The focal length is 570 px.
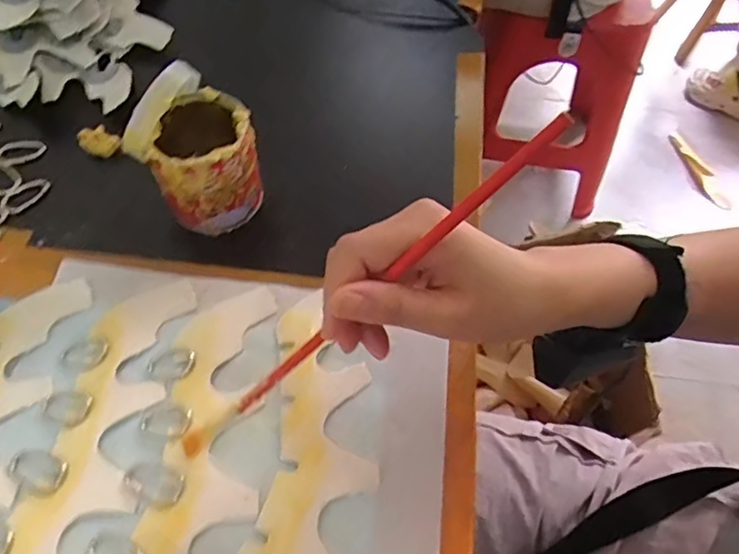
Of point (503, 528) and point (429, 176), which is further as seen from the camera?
point (429, 176)

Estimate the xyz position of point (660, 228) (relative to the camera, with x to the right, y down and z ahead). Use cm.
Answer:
(73.6, -12.3, 145.0)

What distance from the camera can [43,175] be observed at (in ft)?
1.413

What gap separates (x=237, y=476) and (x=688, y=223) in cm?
150.1

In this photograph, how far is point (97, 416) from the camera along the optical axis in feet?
1.074

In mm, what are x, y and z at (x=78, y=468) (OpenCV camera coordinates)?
(-159, 105, 312)

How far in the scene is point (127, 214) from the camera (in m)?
0.411

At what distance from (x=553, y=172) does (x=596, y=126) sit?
169 mm

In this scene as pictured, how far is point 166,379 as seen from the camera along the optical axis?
0.339 m

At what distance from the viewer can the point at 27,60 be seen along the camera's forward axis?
19.13 inches

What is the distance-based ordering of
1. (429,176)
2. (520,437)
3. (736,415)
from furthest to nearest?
(736,415) > (429,176) > (520,437)

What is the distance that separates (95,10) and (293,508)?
44.9 cm

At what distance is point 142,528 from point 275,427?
83mm

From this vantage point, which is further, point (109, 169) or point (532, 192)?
point (532, 192)

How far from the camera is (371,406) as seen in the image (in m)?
0.334

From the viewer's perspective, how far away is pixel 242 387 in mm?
335

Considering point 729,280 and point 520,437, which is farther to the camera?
point 520,437

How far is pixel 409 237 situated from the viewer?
0.247m

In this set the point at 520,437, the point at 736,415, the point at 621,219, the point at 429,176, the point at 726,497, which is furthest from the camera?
the point at 621,219

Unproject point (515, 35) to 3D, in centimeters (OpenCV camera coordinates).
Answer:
(27.8, -46.1, 109.1)

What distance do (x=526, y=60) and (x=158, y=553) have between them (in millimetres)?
1086

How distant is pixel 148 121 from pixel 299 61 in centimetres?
31.3

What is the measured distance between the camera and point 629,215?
141.6cm
